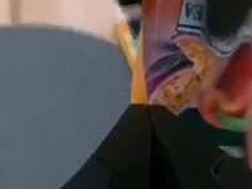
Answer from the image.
Seen from the camera, the orange-red sachet at (200, 39) lies at a depth of 0.119 meters.
The orange-red sachet at (200, 39) lies at a distance from the spot at pixel (143, 60) of about 0.018 meters.
Measured from the camera, the spot at pixel (218, 106) is 0.126 meters away.
In this image, the depth of the spot at pixel (155, 56) is roughly 0.115 meters.
